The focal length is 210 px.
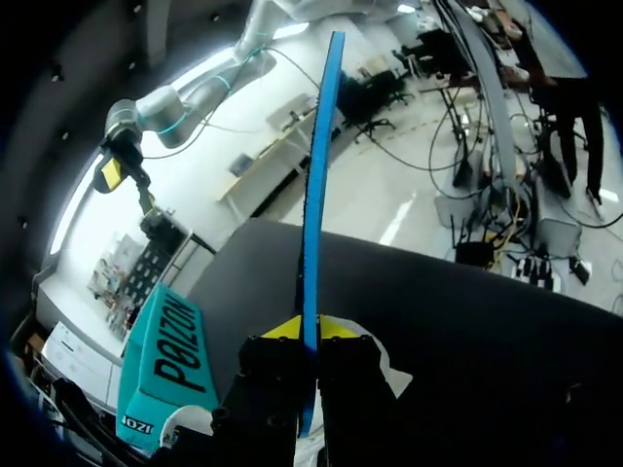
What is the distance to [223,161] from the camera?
8.620ft

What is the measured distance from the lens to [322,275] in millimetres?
334

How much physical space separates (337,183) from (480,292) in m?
2.293

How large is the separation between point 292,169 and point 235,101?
1.527 meters

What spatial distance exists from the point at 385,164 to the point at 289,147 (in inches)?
71.61

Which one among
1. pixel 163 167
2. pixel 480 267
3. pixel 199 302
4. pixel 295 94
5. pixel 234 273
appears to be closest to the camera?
pixel 234 273

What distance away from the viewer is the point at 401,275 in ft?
0.797

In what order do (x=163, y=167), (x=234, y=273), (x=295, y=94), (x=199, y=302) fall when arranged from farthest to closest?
(x=295, y=94) → (x=163, y=167) → (x=199, y=302) → (x=234, y=273)

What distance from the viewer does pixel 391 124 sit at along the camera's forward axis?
7.915 ft

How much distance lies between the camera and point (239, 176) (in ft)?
8.133

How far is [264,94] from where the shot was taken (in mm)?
2710

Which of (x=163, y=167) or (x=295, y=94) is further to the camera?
(x=295, y=94)

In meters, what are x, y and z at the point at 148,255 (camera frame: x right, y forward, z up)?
(-2.060, 1.968, -0.201)

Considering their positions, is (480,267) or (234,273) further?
(480,267)

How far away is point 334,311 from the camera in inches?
10.70

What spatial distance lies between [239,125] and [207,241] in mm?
1813

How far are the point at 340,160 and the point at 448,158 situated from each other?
161.2cm

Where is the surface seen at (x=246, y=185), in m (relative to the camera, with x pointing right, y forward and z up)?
(-1.001, 2.932, 0.821)

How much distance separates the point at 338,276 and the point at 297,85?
390.4cm

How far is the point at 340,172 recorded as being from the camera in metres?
2.469

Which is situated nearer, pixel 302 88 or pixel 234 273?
pixel 234 273

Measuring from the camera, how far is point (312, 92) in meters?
3.154

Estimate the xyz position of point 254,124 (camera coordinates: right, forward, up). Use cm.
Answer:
(-90.6, 274.9, 179.9)
